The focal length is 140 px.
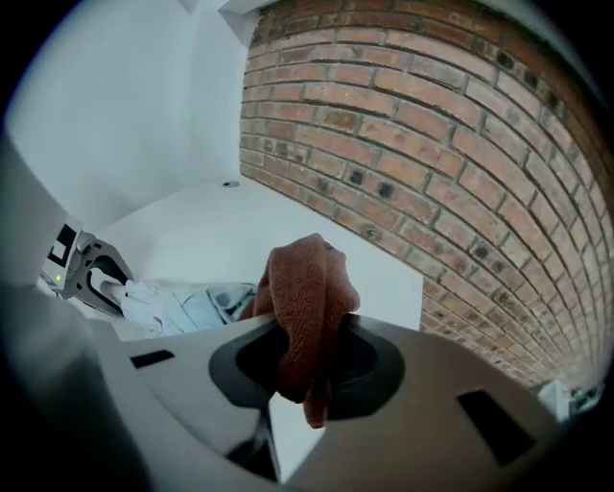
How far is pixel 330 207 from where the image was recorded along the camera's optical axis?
43.2cm

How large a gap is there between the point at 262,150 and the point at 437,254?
65.2cm

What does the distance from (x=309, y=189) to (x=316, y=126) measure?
18.6cm

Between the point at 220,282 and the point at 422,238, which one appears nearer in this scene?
the point at 220,282

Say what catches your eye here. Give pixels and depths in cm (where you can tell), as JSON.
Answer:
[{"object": "cloth", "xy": [305, 298], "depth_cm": 7.5}, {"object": "umbrella", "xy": [182, 302]}, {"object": "brick wall", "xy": [433, 144]}]

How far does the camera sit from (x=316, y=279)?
0.080m

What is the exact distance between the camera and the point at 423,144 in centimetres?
22.1

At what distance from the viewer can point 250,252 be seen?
30.5 centimetres

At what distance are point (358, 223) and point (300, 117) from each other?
13.73 inches

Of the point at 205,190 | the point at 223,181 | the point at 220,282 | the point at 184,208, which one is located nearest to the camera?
the point at 220,282

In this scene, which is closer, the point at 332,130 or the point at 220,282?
the point at 220,282

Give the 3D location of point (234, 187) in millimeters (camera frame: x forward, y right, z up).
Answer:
(508, -278, 213)

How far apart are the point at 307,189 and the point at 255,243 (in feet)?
0.798

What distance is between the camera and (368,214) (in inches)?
14.74

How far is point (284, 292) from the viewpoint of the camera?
0.076 metres

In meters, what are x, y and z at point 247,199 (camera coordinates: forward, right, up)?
(0.461, -0.202, 0.148)

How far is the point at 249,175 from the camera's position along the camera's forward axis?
0.577 meters

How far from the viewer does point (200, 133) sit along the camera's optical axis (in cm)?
39.1
